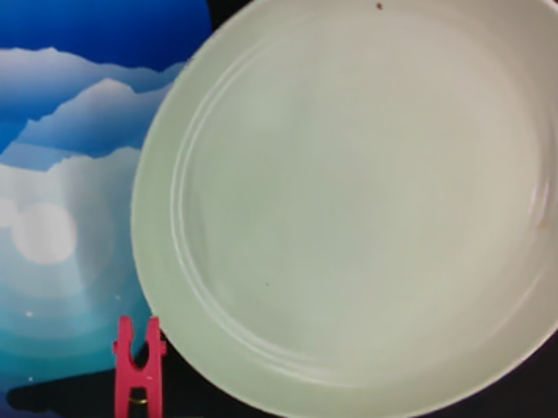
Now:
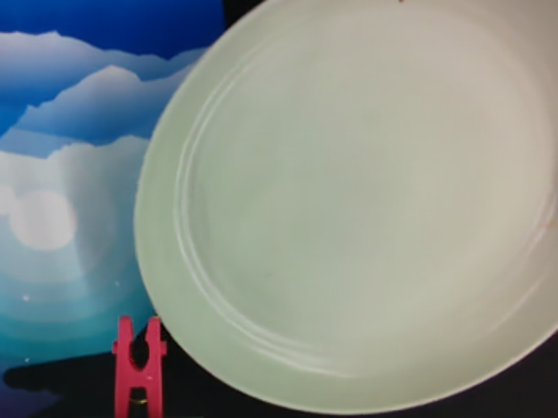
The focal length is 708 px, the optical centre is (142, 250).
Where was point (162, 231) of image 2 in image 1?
[159, 237]
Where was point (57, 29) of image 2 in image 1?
[54, 44]
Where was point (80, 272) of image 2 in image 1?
[82, 286]
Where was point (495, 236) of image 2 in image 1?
[488, 240]
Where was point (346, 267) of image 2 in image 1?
[343, 275]
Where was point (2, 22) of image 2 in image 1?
[3, 41]
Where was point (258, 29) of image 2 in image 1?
[243, 34]
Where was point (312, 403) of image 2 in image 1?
[315, 413]
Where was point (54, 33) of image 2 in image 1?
[51, 49]
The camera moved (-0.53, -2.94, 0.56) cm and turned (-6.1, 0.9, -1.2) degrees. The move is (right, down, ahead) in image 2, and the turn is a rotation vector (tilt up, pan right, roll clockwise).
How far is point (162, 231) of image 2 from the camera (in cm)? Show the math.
Match in image 1: (159, 237)
Lens distortion: small
With the camera's turn undone = (159, 237) rotated by (6.1, -0.9, 1.2) degrees = (149, 161)
Disparity in y = 161 - 231 = -70 px
Pixels from centre = 161 - 250 = -89 px
Depth = (focal length × move down - pixels from centre × move ahead) / disparity = (708 × (-2.94) - (-89) × 0.56) / (-70) = (-2081.52 - (-49.84)) / (-70) = -2031.68 / (-70) = 29.0 cm
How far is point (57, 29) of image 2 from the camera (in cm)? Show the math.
Match in image 1: (54, 44)
Lens distortion: small
With the camera's turn undone = (54, 44) rotated by (6.1, -0.9, 1.2) degrees = (44, -43)
Disparity in y = -43 - 29 = -72 px
Pixels from centre = -43 - 250 = -293 px
Depth = (focal length × move down - pixels from centre × move ahead) / disparity = (708 × (-2.94) - (-293) × 0.56) / (-72) = (-2081.52 - (-164.08)) / (-72) = -1917.44 / (-72) = 26.6 cm
